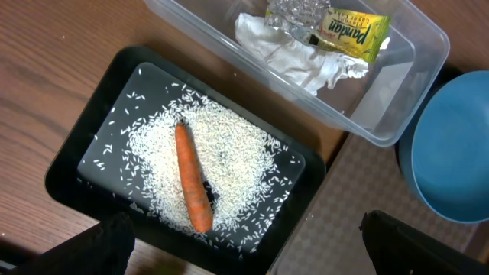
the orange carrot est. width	2.2 cm
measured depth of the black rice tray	29.7 cm
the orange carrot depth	29.2 cm
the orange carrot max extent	13.2 cm
